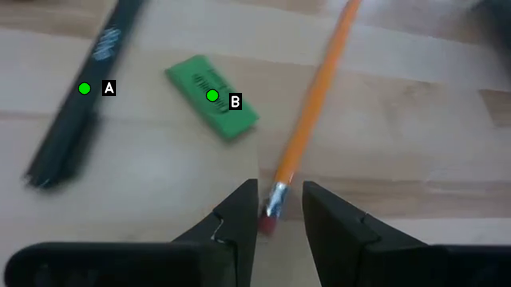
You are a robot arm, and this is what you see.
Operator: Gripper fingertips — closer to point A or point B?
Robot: Point B.
